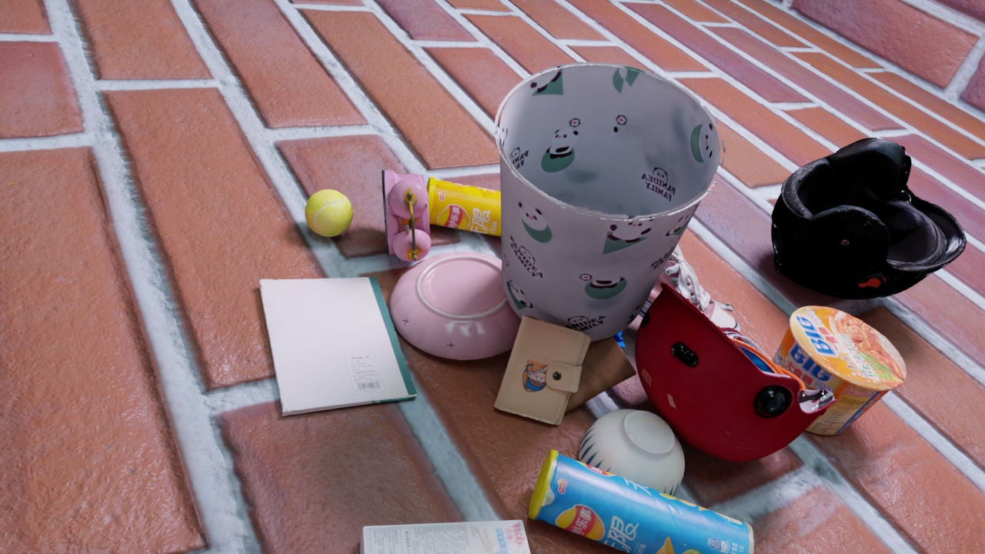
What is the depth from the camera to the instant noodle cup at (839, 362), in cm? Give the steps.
Edges: (792, 312), (868, 409)
Physical span parallel to the image plane: about 16.1 cm
Apparent span = sqrt((868 - 792)^2 + (409 - 312)^2) = 123 px
Focal length: about 710 px
Distance = focal length * physical span / apparent span = 710 * 16.1 / 123 = 92.9 cm
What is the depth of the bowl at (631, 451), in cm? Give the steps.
Edges: (582, 438), (683, 477)
Physical span parallel to the image plane: about 11.9 cm
Apparent span = sqrt((683 - 582)^2 + (477 - 438)^2) = 108 px
Distance = focal length * physical span / apparent span = 710 * 11.9 / 108 = 78.2 cm
